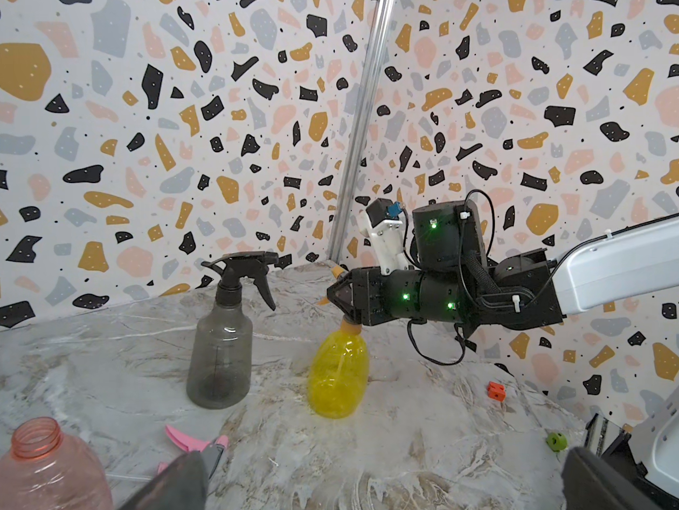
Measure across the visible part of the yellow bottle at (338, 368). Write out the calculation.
Physical size ≈ 8.1 cm
Edge pixels: (314, 361), (367, 378)
Size in the image = √((367 − 314)² + (378 − 361)²) = 56 px
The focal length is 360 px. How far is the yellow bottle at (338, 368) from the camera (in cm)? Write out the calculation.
Depth = focal length × physical size / size in the image = 360 × 8.1 / 56 = 52.1 cm
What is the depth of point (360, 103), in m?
0.886
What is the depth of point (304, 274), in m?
0.883
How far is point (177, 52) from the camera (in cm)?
55.3
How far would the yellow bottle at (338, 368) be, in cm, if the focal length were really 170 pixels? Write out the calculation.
Depth = focal length × physical size / size in the image = 170 × 8.1 / 56 = 24.6 cm
